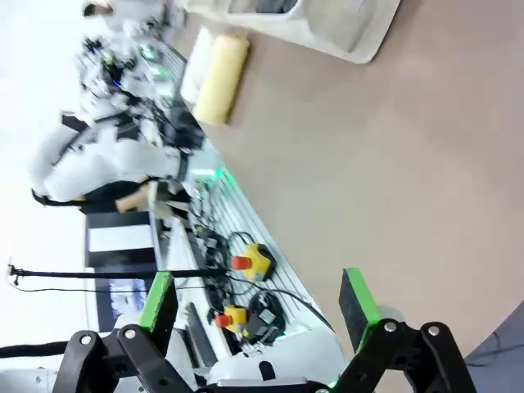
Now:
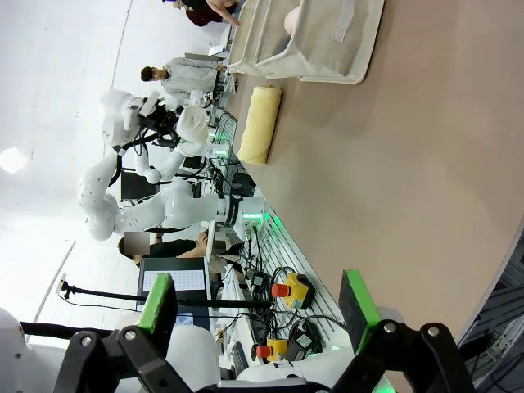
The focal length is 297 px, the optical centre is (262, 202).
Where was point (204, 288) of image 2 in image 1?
[152, 246]
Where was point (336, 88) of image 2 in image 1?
[329, 59]
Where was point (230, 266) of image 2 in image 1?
[178, 220]
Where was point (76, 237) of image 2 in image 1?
[16, 187]
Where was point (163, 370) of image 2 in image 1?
on the gripper
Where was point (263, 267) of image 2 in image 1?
[215, 227]
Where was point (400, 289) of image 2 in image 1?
[398, 313]
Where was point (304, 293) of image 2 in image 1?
[266, 267]
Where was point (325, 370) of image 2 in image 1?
[298, 359]
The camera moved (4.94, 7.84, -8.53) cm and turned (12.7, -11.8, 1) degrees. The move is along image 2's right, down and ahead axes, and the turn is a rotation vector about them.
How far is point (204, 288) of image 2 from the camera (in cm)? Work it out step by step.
In image 1: (152, 246)
Lens distortion: too large to triangulate
Estimated depth: about 140.8 cm
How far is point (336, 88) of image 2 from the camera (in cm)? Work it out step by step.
In image 1: (329, 59)
Lens distortion: too large to triangulate
Estimated depth: about 49.9 cm
